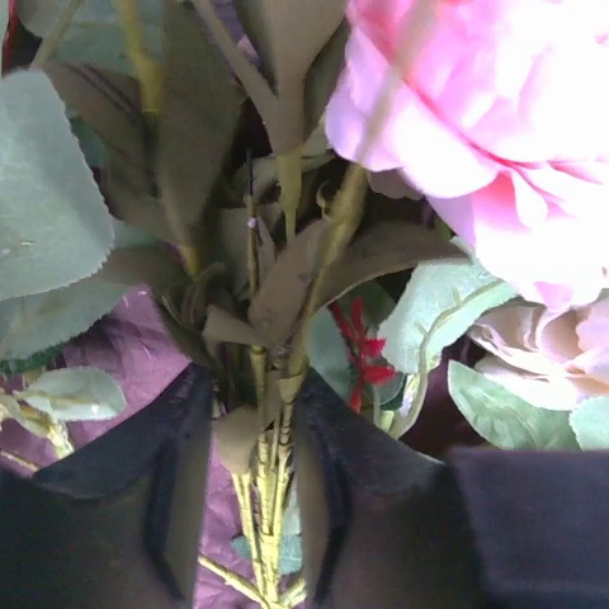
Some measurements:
Suppose you stand behind the camera facing the same way. Which shoulder, right or left, is the stem at (55,37) closer to?
left
Reading the image from its left edge, does the stem at (55,37) come later than the flower at (585,130)?
no
After a horizontal flip of this photo, the gripper would be on which side of the flower at (585,130): right or left?
right
